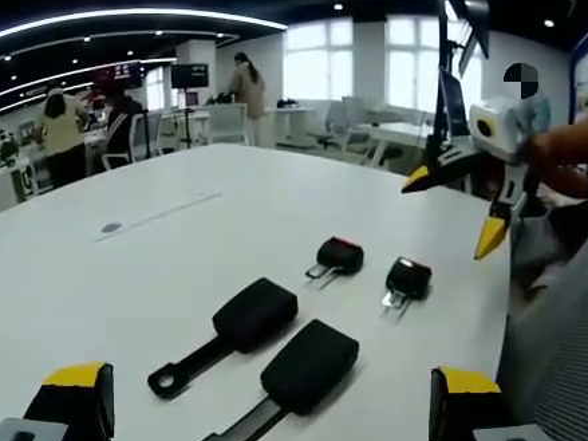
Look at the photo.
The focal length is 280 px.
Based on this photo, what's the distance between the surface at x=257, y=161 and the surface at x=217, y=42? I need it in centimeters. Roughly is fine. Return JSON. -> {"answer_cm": 587}
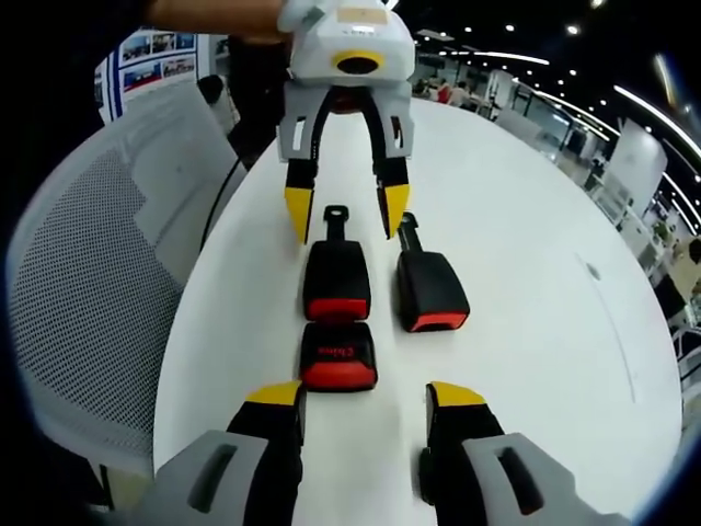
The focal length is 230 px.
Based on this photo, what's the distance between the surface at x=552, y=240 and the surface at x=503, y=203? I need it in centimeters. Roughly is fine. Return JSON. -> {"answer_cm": 12}
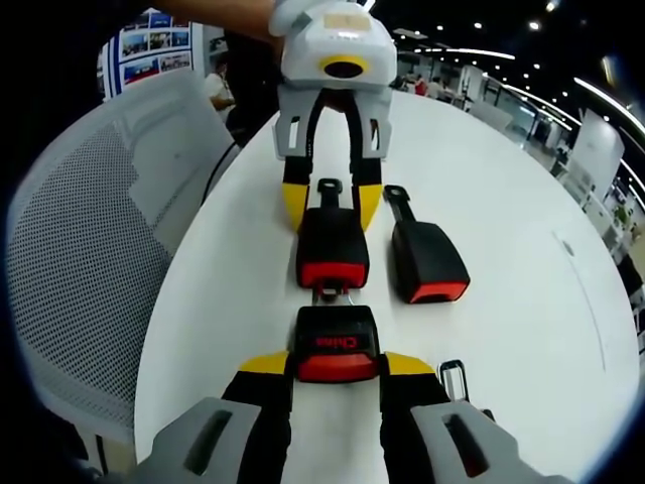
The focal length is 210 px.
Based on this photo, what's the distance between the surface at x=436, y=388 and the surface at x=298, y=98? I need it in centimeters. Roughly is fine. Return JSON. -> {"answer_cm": 20}
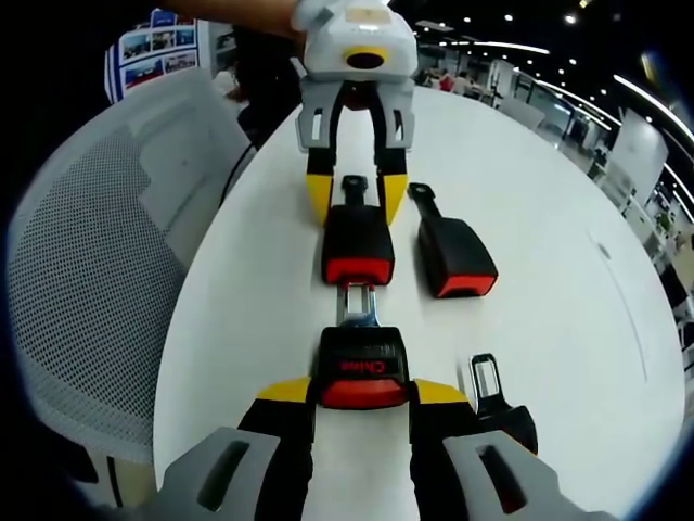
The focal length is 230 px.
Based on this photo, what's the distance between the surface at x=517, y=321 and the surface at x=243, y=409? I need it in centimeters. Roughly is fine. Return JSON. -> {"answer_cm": 22}
